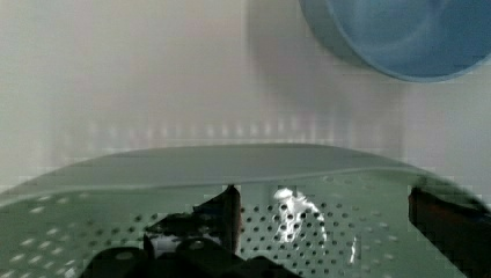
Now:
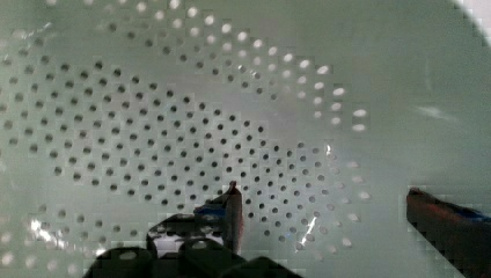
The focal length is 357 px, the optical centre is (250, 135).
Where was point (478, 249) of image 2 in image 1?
on the gripper
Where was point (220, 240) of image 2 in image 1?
on the gripper
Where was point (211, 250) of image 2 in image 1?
on the gripper
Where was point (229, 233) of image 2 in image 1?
on the gripper
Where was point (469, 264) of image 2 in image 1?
on the gripper
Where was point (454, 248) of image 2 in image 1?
on the gripper
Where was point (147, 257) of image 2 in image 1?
on the gripper
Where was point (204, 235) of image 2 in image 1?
on the gripper
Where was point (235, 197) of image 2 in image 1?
on the gripper
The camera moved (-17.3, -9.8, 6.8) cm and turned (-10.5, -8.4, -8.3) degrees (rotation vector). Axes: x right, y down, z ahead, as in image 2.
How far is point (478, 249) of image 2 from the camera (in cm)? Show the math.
In image 1: it moves with the camera, so can't triangulate
Depth by eye ≈ 11.9 cm
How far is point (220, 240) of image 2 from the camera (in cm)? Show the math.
In image 1: it moves with the camera, so can't triangulate
Depth by eye ≈ 11.0 cm
